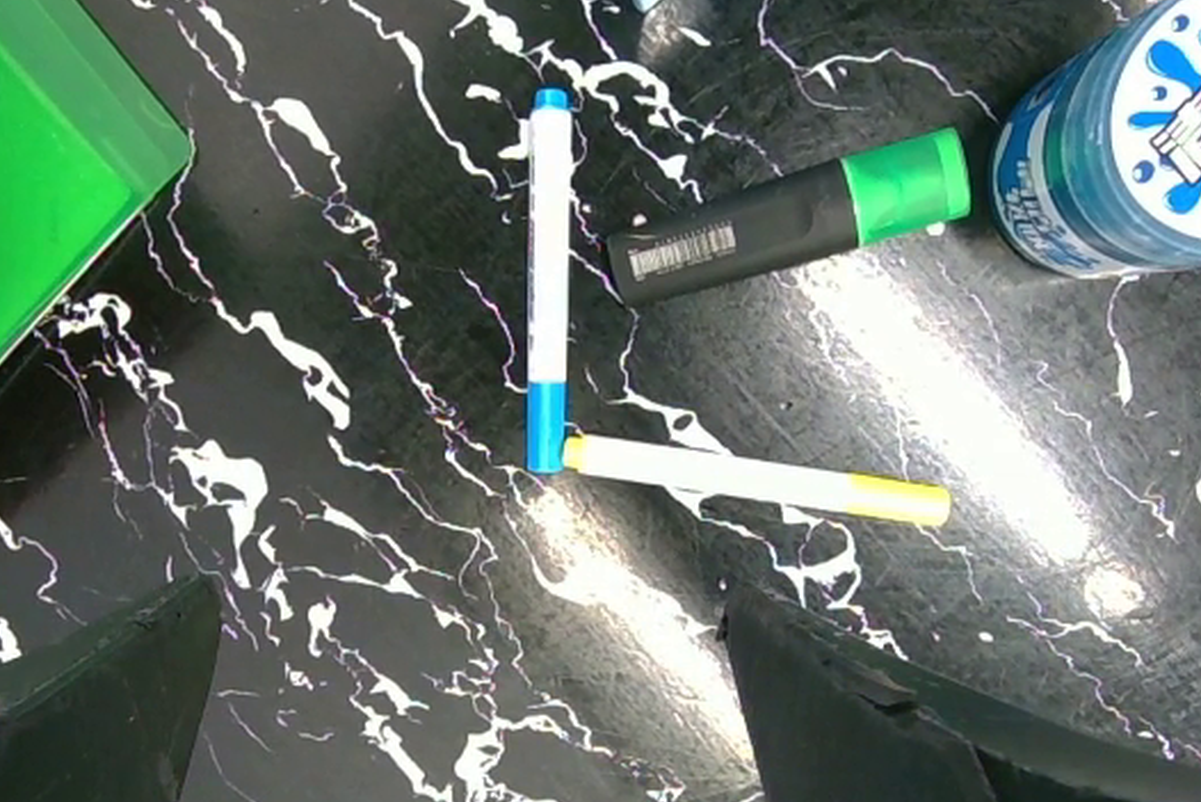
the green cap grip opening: 0.032 meters
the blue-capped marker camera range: 0.283 meters
